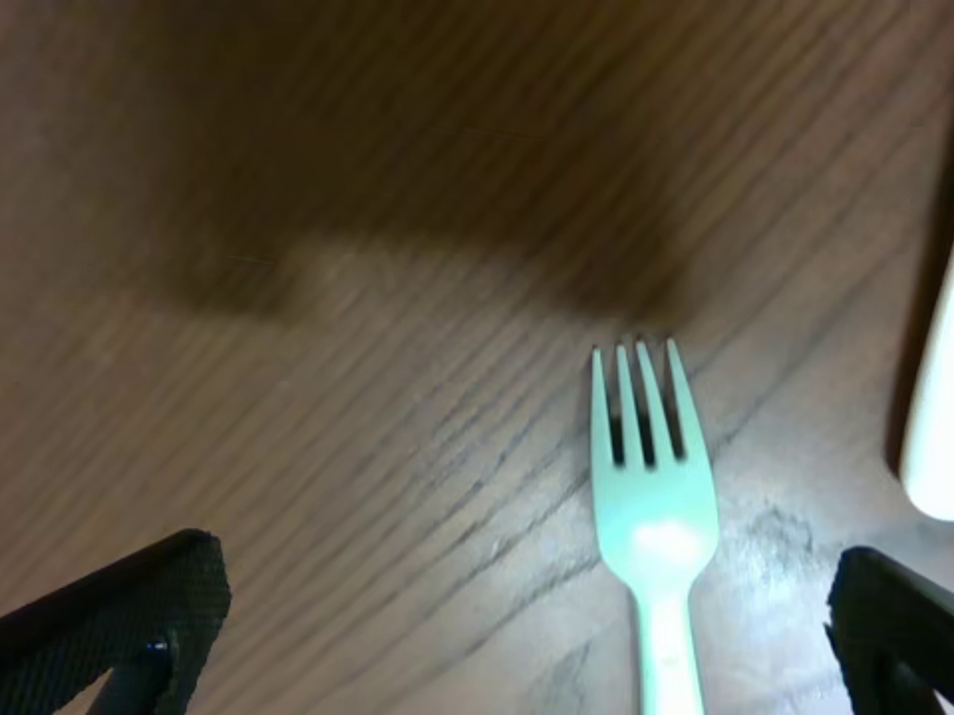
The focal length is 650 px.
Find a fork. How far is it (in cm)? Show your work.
Pixel: (654, 487)
Edges: (599, 536), (716, 522)
Size in the image = sqrt((716 - 599)**2 + (536 - 522)**2) = 118 px
True size ~ 2.5 cm
Distance from the camera = focal length * true size / size in the image = 650 * 2.5 / 118 = 13.8 cm
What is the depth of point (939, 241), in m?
0.126
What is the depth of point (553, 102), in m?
0.123
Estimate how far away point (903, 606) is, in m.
0.078
